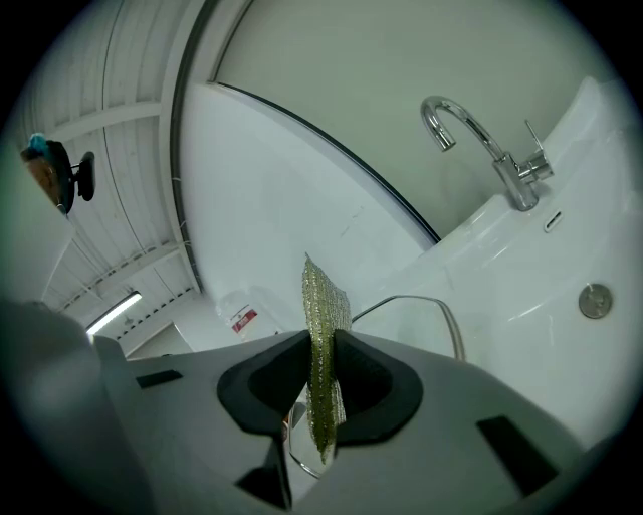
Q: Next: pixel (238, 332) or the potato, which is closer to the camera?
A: No potato in this image.
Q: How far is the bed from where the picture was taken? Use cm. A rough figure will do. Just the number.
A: No bed visible.
Q: Find the depth of pixel (251, 287). Use cm. A rough figure will do. Just the number.
A: 108
Q: Does pixel (440, 291) lie farther from the camera than pixel (359, 173)? (yes/no)
A: No.
Q: If I'm looking through this camera, how far away is the sponge? Use cm. A rough figure will do. Just the number.
A: 11
